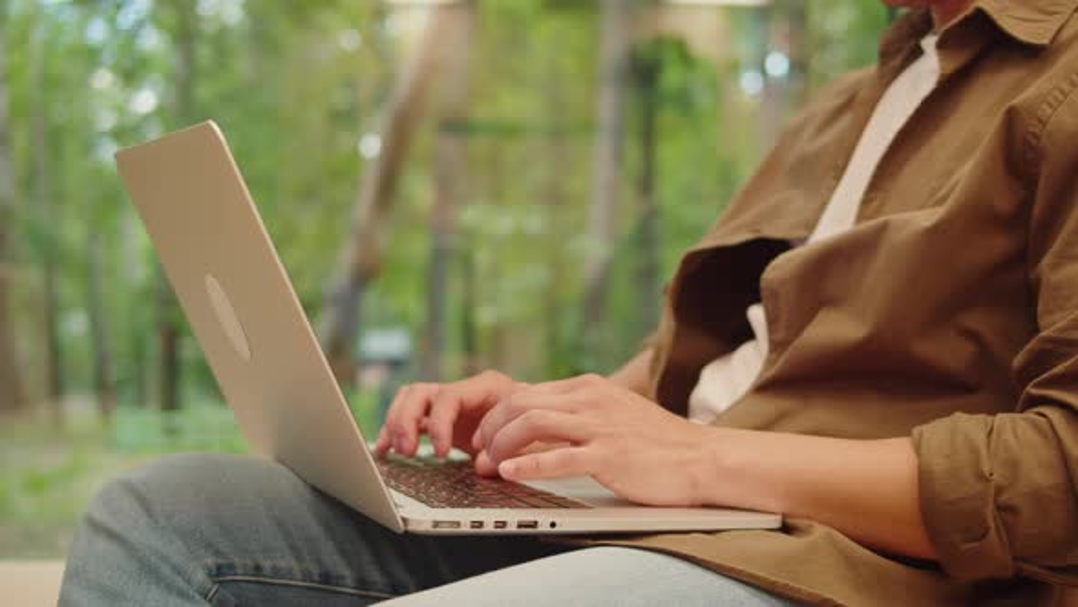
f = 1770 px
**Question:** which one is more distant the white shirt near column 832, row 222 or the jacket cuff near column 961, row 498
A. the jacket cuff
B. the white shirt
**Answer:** B

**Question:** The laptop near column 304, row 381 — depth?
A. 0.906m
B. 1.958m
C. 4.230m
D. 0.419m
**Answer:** A

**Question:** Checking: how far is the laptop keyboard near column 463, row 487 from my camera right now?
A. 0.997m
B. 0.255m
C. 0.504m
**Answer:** A

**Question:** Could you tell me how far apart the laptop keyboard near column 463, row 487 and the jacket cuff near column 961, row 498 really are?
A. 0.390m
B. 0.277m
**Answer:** B

